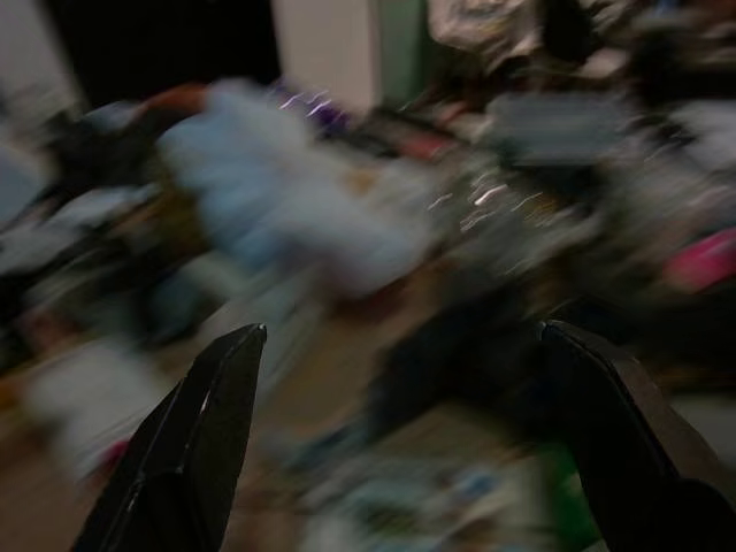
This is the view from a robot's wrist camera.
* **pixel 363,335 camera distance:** 244 millimeters
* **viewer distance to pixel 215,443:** 75 millimeters
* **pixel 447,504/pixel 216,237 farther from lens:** pixel 216,237
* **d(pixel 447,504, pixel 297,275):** 129 millimeters
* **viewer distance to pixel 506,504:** 168 millimeters
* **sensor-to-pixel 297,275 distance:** 244 millimeters
